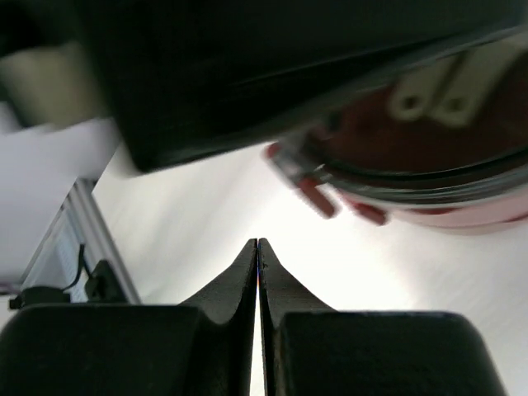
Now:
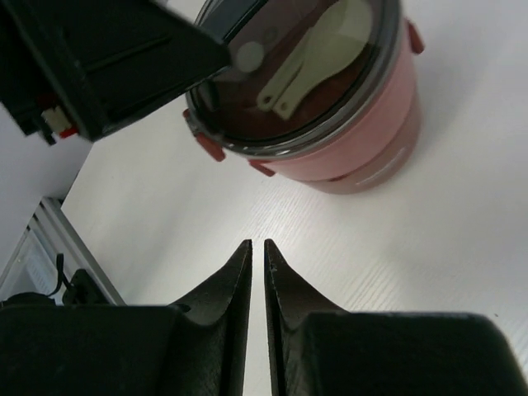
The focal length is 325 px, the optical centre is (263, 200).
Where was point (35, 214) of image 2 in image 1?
[69, 194]
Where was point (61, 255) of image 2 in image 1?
[82, 245]
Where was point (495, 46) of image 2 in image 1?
out of view
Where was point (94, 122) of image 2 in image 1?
moved
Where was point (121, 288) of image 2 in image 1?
[140, 286]
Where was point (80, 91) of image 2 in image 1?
moved
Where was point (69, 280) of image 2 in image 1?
[92, 270]
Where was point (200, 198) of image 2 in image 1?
[231, 204]
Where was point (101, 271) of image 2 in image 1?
[124, 265]
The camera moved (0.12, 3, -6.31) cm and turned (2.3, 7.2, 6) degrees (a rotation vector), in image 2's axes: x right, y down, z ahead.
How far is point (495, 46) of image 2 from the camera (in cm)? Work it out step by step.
Same point in image 1: out of view, so can't triangulate
Depth ~ 29.1 cm
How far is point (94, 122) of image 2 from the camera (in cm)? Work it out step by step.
Same point in image 1: it moved, so can't triangulate
Depth ~ 11.7 cm
